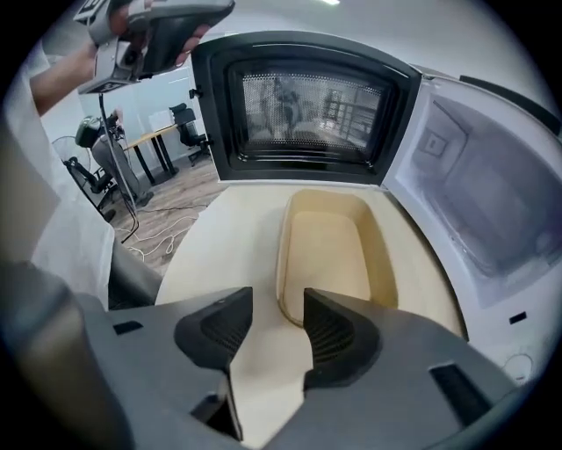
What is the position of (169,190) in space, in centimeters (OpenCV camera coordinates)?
(-161.2, -48.8, 157.2)

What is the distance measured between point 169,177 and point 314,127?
2.67 meters

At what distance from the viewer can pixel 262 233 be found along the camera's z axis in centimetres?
20.3

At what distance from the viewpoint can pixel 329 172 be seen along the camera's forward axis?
239mm

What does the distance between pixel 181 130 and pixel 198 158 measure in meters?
0.66

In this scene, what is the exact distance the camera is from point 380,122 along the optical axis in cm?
16.2

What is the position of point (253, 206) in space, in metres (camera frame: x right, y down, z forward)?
(-0.049, -0.031, 0.239)

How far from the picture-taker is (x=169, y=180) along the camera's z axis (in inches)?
68.93

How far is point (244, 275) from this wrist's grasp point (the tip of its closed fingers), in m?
0.07

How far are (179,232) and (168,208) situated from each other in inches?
19.61

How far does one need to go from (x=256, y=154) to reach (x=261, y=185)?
7.0 centimetres

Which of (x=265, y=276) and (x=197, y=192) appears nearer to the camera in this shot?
(x=265, y=276)

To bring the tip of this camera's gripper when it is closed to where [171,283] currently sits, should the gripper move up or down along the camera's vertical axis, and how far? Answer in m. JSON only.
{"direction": "down", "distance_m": 0.027}

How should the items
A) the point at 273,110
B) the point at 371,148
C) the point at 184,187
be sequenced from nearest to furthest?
the point at 273,110 < the point at 371,148 < the point at 184,187

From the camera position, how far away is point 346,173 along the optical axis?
23.6cm

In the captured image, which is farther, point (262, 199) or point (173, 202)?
point (173, 202)

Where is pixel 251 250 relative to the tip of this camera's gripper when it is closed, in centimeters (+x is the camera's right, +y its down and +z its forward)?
(-3.3, -1.5, 7.6)

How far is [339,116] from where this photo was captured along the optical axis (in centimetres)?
17.1

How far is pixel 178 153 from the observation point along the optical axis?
218.6 cm

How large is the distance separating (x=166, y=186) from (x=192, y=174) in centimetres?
46.0

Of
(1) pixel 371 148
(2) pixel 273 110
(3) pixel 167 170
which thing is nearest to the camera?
(2) pixel 273 110

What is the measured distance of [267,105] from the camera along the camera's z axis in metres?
0.16

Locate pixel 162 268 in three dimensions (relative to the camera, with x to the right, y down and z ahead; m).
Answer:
(-1.020, 0.391, 0.904)

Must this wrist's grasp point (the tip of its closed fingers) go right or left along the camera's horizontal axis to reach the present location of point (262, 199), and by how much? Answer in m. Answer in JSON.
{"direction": "left", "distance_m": 0.025}

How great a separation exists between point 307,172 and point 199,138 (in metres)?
2.51

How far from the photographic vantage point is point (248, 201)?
0.25m
